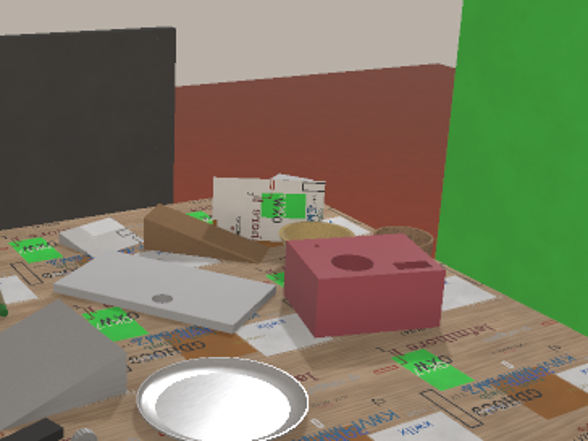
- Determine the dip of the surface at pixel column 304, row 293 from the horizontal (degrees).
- 90°.
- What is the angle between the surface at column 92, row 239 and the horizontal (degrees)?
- 12°.
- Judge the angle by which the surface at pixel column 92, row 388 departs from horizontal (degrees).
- 90°.
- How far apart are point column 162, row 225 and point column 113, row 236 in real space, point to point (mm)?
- 69 millimetres.
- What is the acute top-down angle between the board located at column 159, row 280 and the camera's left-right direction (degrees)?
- 21°.
